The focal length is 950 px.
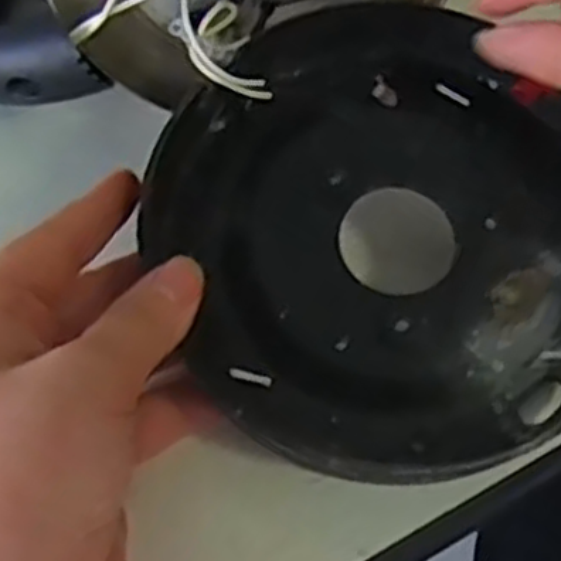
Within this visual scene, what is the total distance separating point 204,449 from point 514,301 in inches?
4.25

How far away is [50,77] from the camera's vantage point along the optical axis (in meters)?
0.332

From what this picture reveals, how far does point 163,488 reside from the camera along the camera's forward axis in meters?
0.288

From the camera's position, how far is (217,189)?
0.313 meters

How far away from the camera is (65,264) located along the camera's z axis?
27.5cm

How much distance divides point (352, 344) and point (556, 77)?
0.102m

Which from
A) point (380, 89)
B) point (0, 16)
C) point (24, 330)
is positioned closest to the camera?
point (24, 330)

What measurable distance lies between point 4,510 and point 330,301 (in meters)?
0.120

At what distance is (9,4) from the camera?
369 mm

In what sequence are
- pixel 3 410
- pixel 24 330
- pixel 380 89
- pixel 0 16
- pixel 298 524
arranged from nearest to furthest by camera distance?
1. pixel 3 410
2. pixel 24 330
3. pixel 298 524
4. pixel 380 89
5. pixel 0 16

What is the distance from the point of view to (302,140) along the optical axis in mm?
307

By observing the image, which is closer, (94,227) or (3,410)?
(3,410)

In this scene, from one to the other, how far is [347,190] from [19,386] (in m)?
0.127

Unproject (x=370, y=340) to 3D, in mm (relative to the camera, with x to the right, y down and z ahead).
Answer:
(27, 18, 288)

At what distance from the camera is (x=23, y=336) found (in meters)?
0.247

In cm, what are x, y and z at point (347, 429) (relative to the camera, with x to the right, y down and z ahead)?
(2.0, 4.5, 28.7)

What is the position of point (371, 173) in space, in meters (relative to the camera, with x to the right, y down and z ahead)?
(0.030, -0.035, 0.307)

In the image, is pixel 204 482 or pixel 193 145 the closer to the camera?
pixel 204 482

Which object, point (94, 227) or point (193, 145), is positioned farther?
point (193, 145)

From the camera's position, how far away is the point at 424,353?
0.944 ft

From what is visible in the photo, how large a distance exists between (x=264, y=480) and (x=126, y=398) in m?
0.074

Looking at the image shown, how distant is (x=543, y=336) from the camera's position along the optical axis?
0.294 m

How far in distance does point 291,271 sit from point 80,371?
88 millimetres
